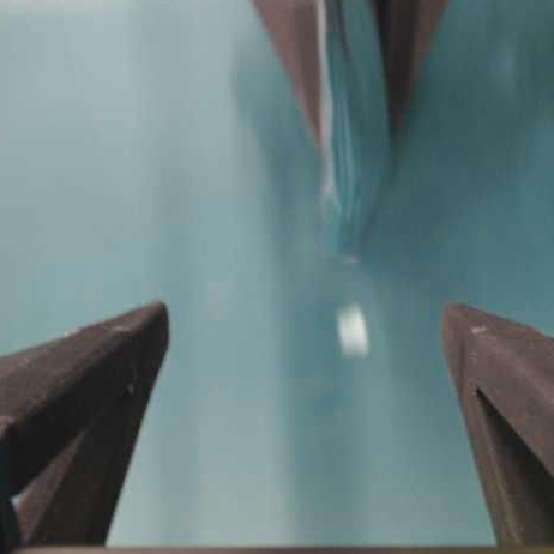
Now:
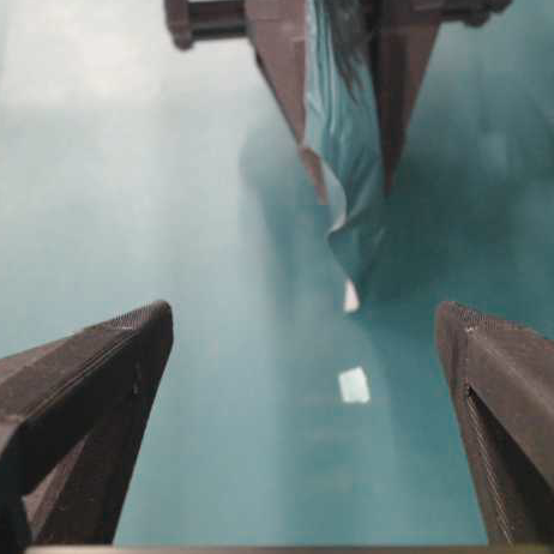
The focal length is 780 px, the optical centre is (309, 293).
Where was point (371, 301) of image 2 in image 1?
[372, 244]
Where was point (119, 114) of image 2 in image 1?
[92, 18]
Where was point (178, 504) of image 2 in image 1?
[188, 440]
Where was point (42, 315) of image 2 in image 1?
[35, 254]
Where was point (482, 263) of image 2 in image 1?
[485, 201]
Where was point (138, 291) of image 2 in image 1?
[132, 229]
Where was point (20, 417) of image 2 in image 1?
on the gripper
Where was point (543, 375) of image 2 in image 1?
on the gripper
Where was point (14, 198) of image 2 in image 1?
out of view
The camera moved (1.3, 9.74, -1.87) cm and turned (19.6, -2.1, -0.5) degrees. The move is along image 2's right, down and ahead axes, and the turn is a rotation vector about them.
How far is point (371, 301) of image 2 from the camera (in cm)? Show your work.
In image 1: (372, 244)
Lens distortion: small
Corrected for the turn = (372, 244) rotated by (-19.6, 2.1, 0.5) degrees = (403, 518)
Shift in y = 518 - 301 = 217 px
Pixels from centre = 518 - 293 = 225 px
Depth = (focal length * move down - pixels from centre * move ahead) / shift = (780 * 9.74 - 225 * (-1.87)) / 217 = (7597.2 - (-420.75)) / 217 = 8017.95 / 217 = 36.9 cm
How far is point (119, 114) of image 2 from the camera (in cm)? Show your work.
In image 1: (92, 18)
Lens distortion: small
Corrected for the turn = (92, 18) rotated by (-19.6, 2.1, 0.5) degrees = (135, 295)
Shift in y = 295 - 114 = 181 px
Pixels from centre = 295 - 293 = 2 px
Depth = (focal length * move down - pixels from centre * move ahead) / shift = (780 * 9.74 - 2 * (-1.87)) / 181 = (7597.2 - (-3.74)) / 181 = 7600.94 / 181 = 42.0 cm
